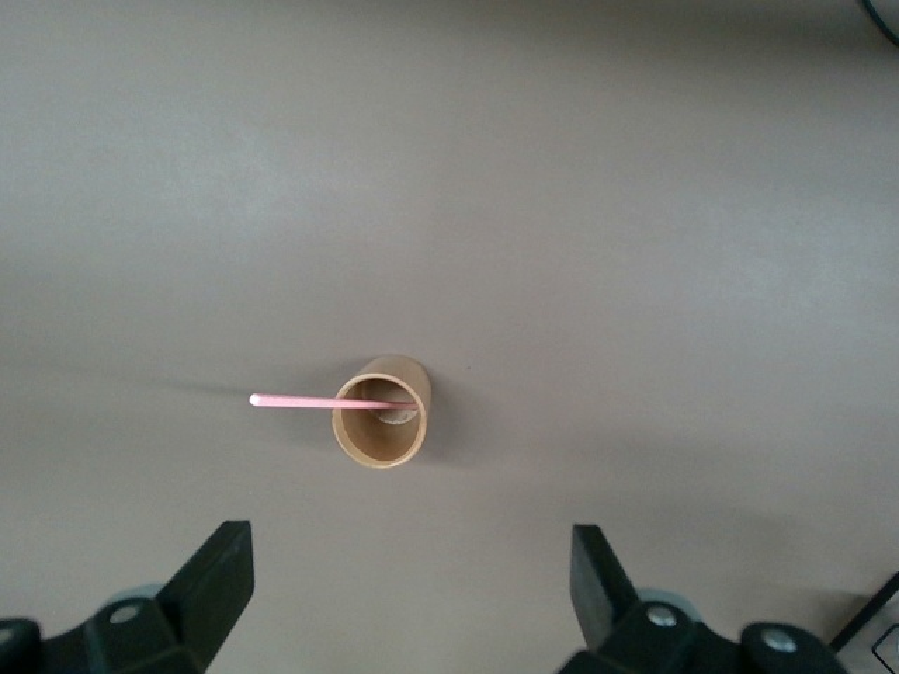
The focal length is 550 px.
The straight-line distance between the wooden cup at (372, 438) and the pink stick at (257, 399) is 0.155 metres.
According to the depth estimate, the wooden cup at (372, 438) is 0.505 metres from the camera.
